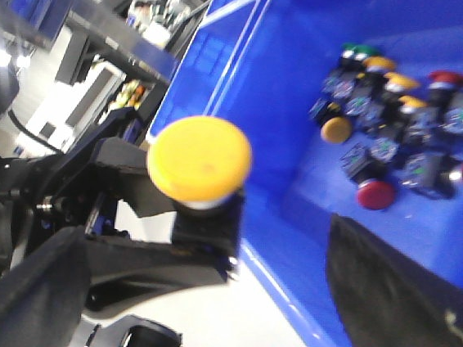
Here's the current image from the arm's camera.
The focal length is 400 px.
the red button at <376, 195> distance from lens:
43 centimeters
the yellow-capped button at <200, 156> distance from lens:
15 centimeters
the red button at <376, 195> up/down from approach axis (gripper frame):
13 centimeters down
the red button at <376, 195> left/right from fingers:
18 centimeters right
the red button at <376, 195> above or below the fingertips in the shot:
above
